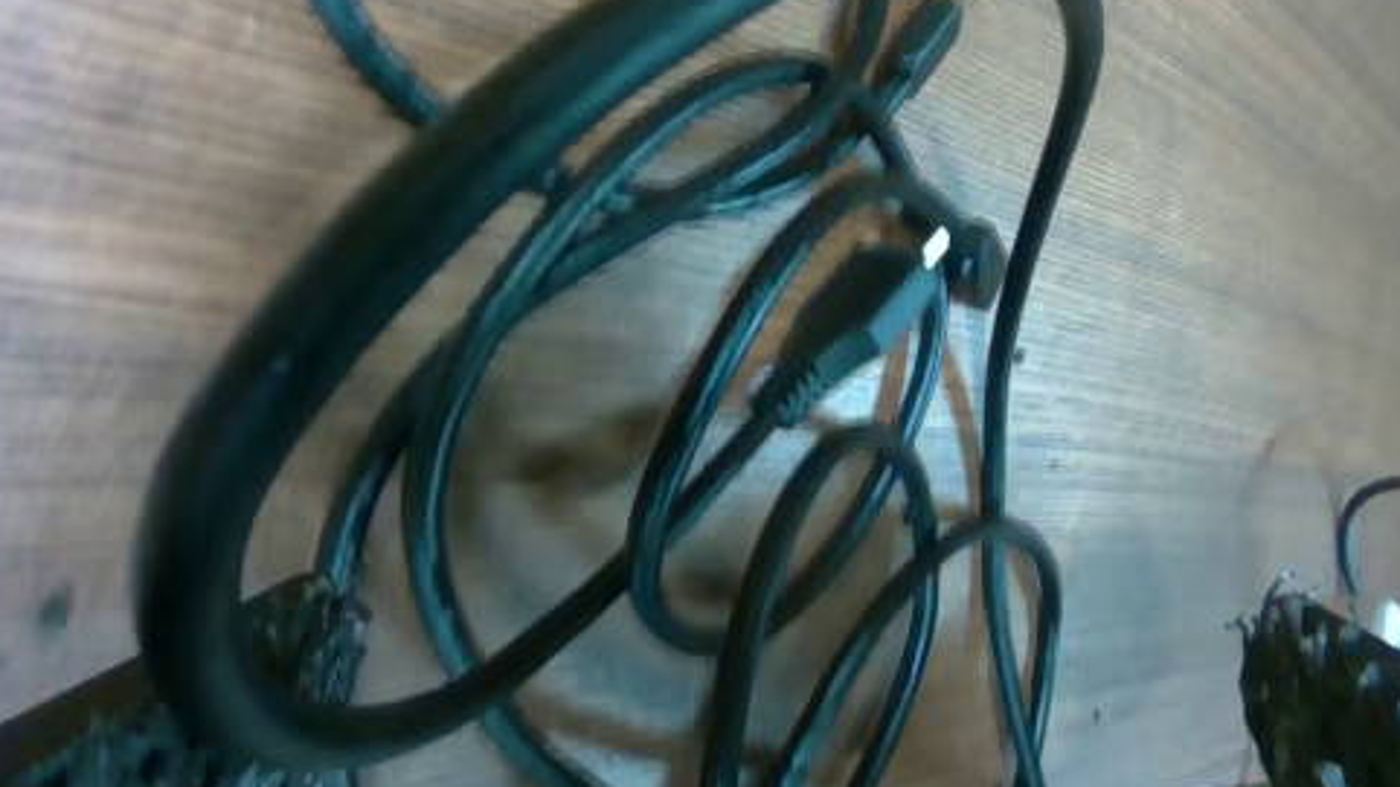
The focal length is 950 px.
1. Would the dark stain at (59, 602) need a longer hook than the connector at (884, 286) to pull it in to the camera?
No
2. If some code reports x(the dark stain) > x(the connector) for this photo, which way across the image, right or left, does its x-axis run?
Left
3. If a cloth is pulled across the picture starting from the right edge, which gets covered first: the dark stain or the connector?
The connector
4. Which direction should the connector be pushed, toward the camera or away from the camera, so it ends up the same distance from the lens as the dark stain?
Toward the camera
